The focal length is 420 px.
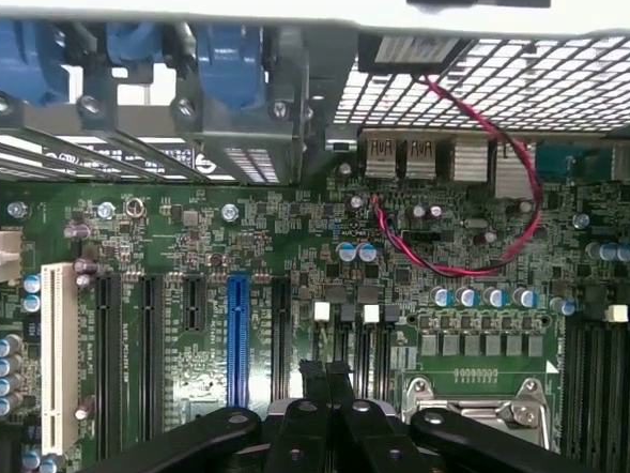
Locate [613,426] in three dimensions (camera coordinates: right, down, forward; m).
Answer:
(0.148, 0.094, 0.208)

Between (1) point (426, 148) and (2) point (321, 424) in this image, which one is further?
(1) point (426, 148)

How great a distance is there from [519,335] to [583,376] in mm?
43

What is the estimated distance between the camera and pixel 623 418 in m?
0.208

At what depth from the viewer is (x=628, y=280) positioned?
8.26 inches

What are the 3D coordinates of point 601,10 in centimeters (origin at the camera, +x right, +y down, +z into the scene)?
(3.6, -2.8, 5.3)

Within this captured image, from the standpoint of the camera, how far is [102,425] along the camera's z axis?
19.5 cm

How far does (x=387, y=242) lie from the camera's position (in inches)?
8.03

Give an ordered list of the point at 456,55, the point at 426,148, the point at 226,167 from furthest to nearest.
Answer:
the point at 426,148 → the point at 226,167 → the point at 456,55

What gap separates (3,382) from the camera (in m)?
0.188

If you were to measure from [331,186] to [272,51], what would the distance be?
0.399ft

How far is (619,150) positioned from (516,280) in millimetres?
72

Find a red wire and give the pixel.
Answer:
[535, 193]

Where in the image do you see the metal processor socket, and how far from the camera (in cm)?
(481, 402), 20.3 cm

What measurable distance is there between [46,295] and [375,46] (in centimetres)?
18.3

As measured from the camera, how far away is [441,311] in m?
0.205

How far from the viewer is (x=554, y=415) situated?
8.21 inches

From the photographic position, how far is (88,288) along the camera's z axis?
19.6 cm

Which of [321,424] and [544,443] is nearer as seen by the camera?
[321,424]
